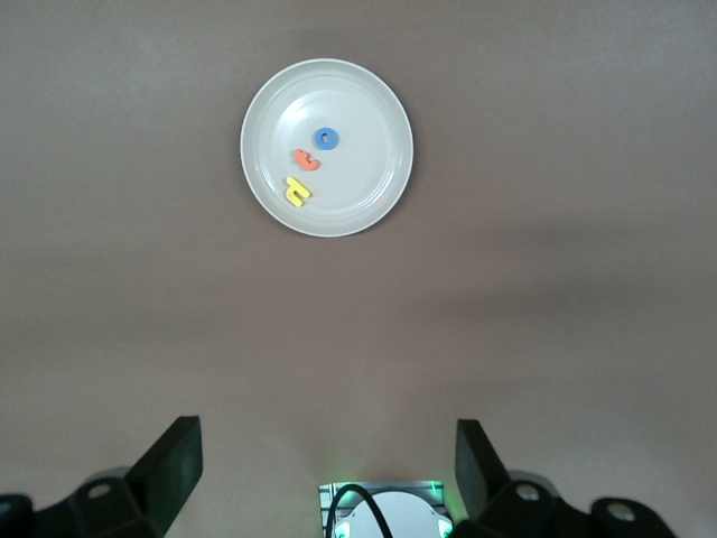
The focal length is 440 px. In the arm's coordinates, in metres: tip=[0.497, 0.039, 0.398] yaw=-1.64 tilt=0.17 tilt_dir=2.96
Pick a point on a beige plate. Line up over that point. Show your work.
Beige plate: pixel (359, 214)
Going straight down, the gripper lands at: (355, 230)
Gap right in the picture ~ 0.005 m
Gap up in the picture ~ 0.018 m
Picture right, in the arm's axes = (cos(yaw), sin(yaw)) = (cos(-1.64), sin(-1.64)) = (-0.069, -0.998)
Picture up, in the arm's axes = (-sin(yaw), cos(yaw)) = (0.998, -0.069)
Move = gap right * picture right + gap up * picture up = 0.005 * (-0.069, -0.998) + 0.018 * (0.998, -0.069) = (0.018, -0.006) m
Goal = tip + move = (0.497, 0.039) + (0.018, -0.006) = (0.515, 0.033) m
Distance to move = sqrt(0.018**2 + (-0.006)**2) = 0.019 m
Lined up to begin with (within 0.02 m)? 0.019 < 0.02, so yes
